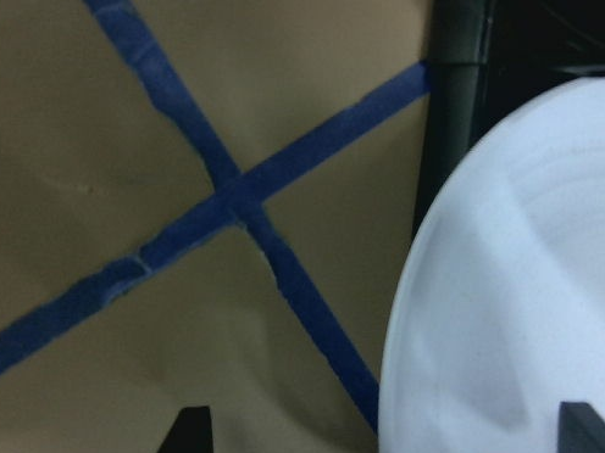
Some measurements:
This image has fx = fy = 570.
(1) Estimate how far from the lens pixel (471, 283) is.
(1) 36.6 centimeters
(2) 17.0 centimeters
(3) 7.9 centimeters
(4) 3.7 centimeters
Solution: (2)
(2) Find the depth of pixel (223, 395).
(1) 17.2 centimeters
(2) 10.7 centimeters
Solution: (1)
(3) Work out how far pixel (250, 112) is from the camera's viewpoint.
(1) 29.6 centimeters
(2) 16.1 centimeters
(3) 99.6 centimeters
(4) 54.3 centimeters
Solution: (2)
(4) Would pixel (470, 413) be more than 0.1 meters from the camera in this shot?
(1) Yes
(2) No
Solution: (1)
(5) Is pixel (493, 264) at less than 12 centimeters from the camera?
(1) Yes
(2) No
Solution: (2)
